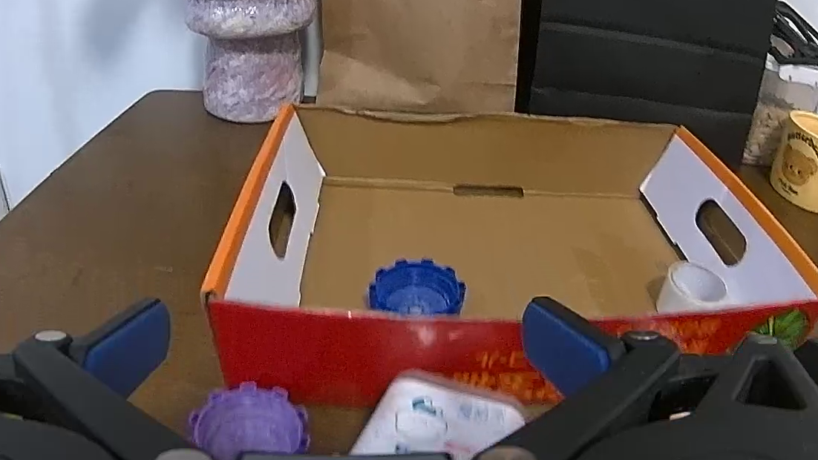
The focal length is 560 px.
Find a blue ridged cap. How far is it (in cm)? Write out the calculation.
Pixel: (416, 287)
Endpoints: (368, 287), (465, 287)
Size in the image = 465 - 368 = 97 px
Actual size: about 5.7 cm
Depth = focal length * actual size / size in the image = 560 * 5.7 / 97 = 32.9 cm
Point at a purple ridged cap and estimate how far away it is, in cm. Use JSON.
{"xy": [249, 426], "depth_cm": 22.5}
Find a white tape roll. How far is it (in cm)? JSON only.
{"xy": [691, 288], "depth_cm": 30.9}
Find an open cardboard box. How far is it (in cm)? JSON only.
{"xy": [508, 343], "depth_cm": 22.5}
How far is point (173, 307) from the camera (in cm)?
32.2
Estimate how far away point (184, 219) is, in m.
0.409
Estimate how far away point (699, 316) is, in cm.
21.4
